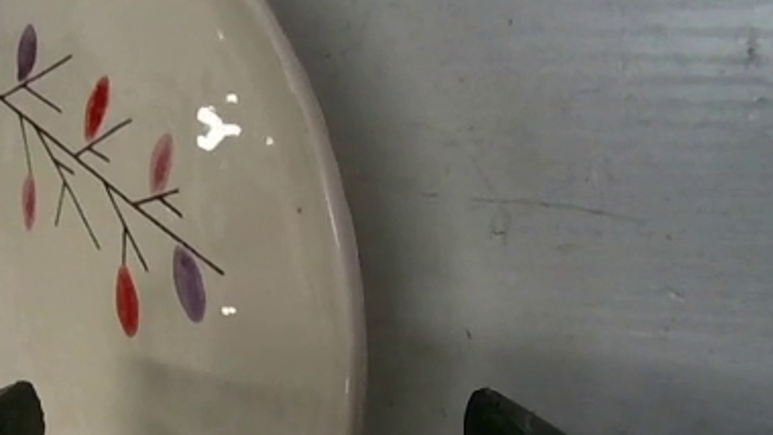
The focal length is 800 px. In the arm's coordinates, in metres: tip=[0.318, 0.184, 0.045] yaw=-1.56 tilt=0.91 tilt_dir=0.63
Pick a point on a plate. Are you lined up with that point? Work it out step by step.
Plate: pixel (66, 175)
Where the gripper would land if lowered straight down: (288, 394)
Offset right in the picture ≈ -0.062 m
Offset up in the picture ≈ 0.042 m
Picture right, in the arm's axes = (cos(yaw), sin(yaw)) = (cos(-1.56), sin(-1.56)) = (0.011, -1.000)
Picture up, in the arm's axes = (-sin(yaw), cos(yaw)) = (1.000, 0.011)
Move = offset right × picture right + offset up × picture up = -0.062 × (0.011, -1.000) + 0.042 × (1.000, 0.011) = (0.041, 0.062) m
Target = tip + move = (0.318, 0.184) + (0.041, 0.062) = (0.359, 0.246) m
Distance to move = √(0.041² + 0.062²) = 0.074 m
Lined up (within 0.02 m)? 0.074 ≥ 0.02, so no
